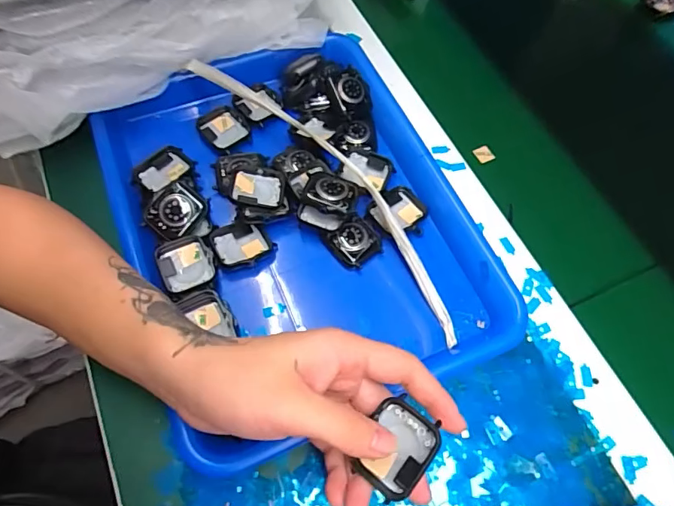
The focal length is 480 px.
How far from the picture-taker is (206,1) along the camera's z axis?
39.0 cm

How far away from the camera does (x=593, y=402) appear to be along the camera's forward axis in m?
0.334

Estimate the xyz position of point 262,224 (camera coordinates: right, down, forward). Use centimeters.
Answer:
(-5.8, -2.2, 37.1)

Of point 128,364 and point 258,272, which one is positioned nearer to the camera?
point 128,364

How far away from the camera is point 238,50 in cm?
42.7

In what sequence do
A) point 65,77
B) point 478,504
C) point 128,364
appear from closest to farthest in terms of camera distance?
point 128,364 → point 478,504 → point 65,77

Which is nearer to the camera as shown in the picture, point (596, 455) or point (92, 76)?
point (596, 455)

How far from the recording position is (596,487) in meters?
0.311

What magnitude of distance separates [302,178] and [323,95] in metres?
0.091

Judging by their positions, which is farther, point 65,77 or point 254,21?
point 254,21

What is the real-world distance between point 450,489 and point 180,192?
283 mm

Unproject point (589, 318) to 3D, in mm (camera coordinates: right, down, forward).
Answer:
(194, 50, 366)

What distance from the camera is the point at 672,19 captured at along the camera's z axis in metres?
0.531

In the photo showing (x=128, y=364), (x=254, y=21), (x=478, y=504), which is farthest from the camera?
(x=254, y=21)

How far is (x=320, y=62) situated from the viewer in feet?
1.383

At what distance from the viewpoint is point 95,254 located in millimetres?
299

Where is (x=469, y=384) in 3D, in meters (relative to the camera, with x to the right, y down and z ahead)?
(0.094, 0.093, 0.336)

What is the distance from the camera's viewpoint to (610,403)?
33.4 centimetres

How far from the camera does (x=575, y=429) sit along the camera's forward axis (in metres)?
0.326

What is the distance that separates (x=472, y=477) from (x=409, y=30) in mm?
444

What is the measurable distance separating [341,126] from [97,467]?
372 mm

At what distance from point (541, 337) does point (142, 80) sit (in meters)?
0.384

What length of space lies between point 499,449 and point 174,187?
29.9cm
